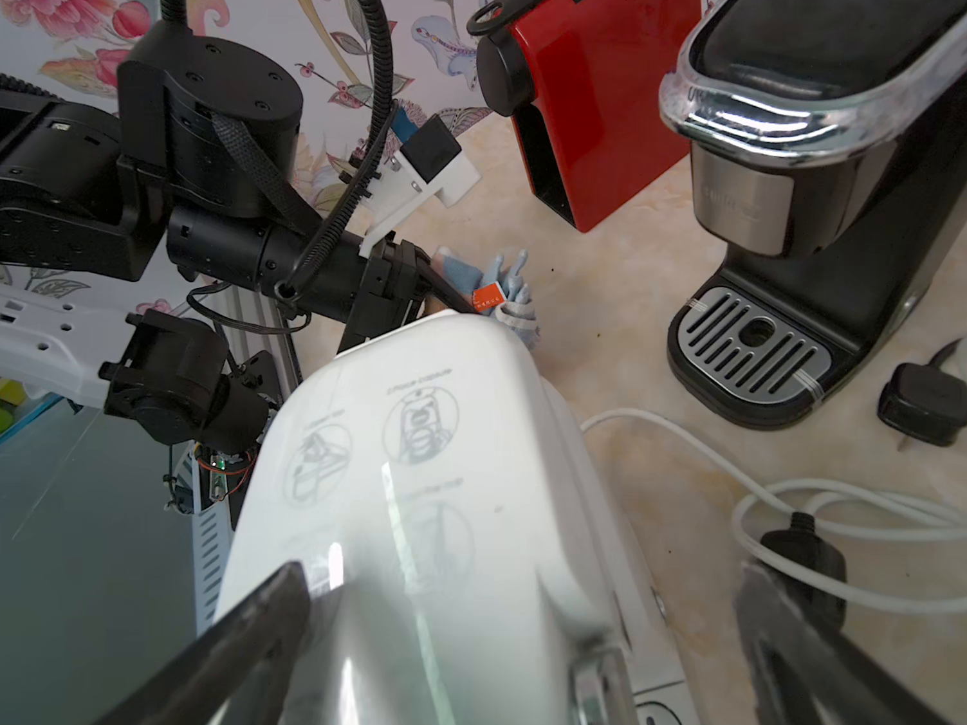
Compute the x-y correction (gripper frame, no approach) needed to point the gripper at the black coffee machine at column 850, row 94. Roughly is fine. 4 inches to the right, then 4 inches up
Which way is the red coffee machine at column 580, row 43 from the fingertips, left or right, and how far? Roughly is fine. 2 inches to the right
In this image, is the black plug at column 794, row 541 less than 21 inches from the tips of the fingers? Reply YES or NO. YES
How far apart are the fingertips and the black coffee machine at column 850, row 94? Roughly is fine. 7 inches
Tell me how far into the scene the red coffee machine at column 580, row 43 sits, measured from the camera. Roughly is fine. 14 inches
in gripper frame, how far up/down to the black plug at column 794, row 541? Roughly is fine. 5 inches down
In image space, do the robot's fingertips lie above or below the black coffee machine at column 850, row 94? below
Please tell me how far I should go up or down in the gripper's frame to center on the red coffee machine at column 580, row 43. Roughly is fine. 5 inches up
